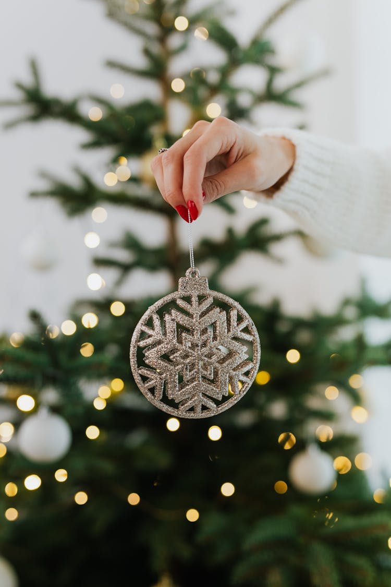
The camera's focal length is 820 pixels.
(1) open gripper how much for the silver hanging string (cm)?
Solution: Maybe 0.2 cm.
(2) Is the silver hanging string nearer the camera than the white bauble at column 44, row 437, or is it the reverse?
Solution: It looks like the silver hanging string is nearer.
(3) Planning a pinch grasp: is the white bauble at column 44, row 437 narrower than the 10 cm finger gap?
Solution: Yes
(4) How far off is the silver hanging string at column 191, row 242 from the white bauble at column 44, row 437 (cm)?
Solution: Looks like 31.5 cm.
